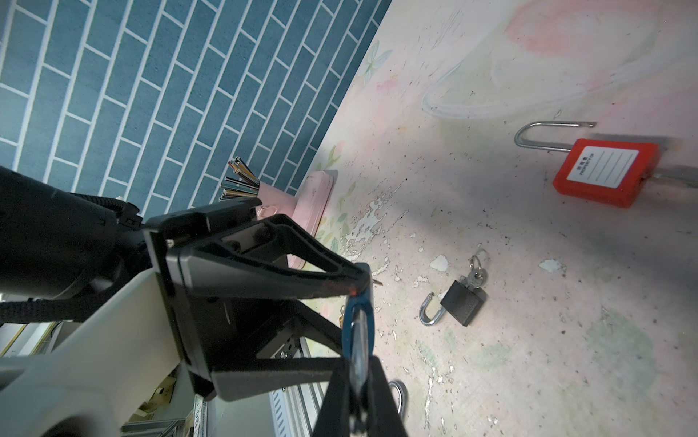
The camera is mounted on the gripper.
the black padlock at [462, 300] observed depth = 23.6 cm
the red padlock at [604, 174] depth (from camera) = 17.8 cm
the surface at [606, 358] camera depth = 16.4 cm
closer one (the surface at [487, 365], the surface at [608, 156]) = The surface at [608, 156]
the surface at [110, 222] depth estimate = 15.7 cm
